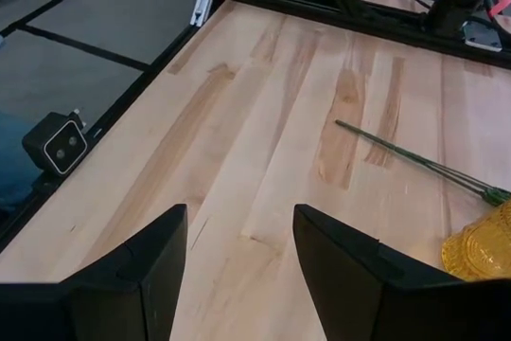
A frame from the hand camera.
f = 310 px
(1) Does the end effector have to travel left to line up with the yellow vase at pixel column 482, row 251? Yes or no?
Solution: No
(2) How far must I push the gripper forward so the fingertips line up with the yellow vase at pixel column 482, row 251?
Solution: Something like 11.3 centimeters.
